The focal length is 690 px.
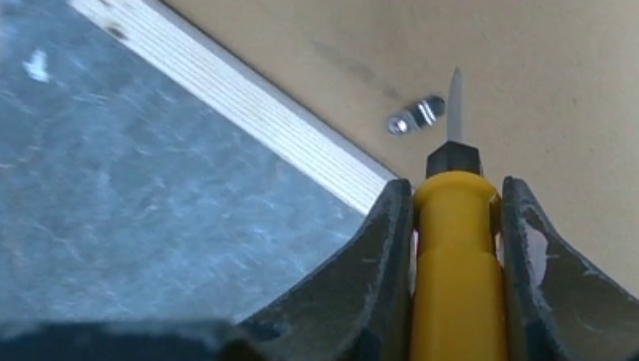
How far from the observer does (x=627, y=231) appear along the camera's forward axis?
0.24 meters

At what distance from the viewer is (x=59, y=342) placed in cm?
3.9

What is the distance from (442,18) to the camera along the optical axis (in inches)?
8.69

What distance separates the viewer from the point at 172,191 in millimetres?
267

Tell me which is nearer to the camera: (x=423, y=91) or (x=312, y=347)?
(x=312, y=347)

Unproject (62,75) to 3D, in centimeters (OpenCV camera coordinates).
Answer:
(-8.5, -3.7, 25.4)

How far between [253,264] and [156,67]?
0.08 m

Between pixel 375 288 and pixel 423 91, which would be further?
pixel 423 91

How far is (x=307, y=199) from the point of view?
0.26 metres

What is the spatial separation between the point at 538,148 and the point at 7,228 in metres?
0.19

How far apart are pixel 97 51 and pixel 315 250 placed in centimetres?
10.3

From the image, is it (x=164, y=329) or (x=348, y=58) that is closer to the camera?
(x=164, y=329)

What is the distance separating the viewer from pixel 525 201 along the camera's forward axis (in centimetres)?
12.0

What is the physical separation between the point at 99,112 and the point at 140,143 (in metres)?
0.02

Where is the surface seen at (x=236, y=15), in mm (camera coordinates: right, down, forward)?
(-26, -54, 229)

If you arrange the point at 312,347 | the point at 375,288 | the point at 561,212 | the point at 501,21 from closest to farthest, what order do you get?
the point at 312,347 → the point at 375,288 → the point at 501,21 → the point at 561,212

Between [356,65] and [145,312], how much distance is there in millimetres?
129

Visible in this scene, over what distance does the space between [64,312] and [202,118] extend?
95 mm

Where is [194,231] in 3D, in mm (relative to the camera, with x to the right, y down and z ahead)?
(-44, 18, 272)

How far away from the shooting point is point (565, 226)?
9.61 inches

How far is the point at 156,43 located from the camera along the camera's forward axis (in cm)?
22.5

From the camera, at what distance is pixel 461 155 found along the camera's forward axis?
13.9 centimetres

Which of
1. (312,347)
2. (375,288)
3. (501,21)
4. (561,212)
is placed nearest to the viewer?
(312,347)
